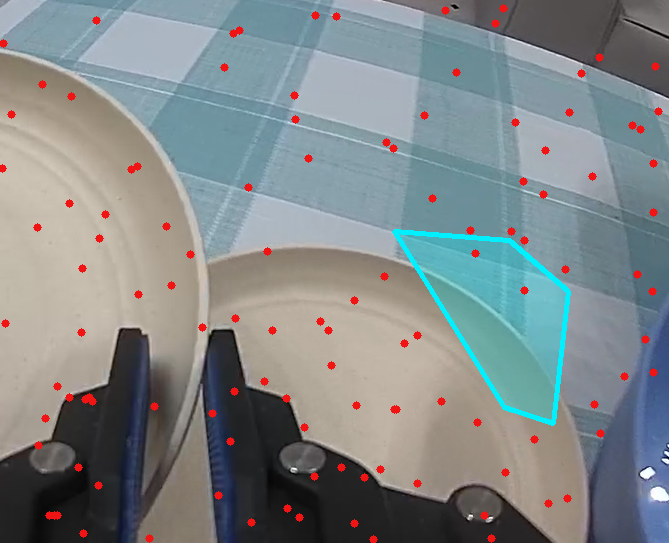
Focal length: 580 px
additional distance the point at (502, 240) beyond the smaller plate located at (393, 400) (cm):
7.9
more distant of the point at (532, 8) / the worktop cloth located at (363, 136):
point at (532, 8)
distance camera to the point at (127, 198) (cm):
15.2
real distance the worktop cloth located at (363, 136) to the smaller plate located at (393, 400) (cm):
17.1
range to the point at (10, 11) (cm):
36.6
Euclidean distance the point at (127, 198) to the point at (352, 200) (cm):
16.7
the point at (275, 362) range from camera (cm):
22.8
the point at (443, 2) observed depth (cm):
147.9
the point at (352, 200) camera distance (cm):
30.5
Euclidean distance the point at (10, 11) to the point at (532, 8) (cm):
81.9
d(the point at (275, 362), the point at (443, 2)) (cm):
151.1
